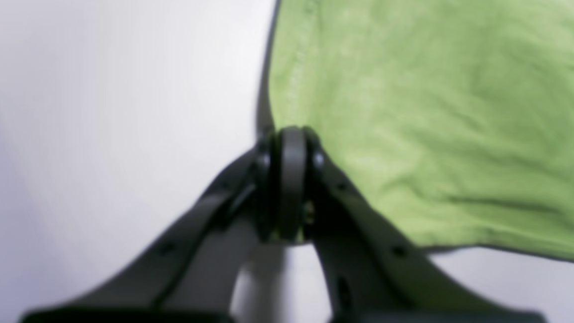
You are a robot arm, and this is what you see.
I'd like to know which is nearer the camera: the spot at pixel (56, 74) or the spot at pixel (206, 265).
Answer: the spot at pixel (206, 265)
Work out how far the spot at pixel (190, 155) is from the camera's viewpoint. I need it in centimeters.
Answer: 11.1 centimeters
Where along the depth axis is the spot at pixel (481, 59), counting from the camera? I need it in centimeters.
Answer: 12.8 centimeters
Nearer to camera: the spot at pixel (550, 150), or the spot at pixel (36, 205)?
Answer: the spot at pixel (36, 205)
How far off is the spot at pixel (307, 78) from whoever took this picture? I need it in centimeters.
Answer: 11.3 centimeters
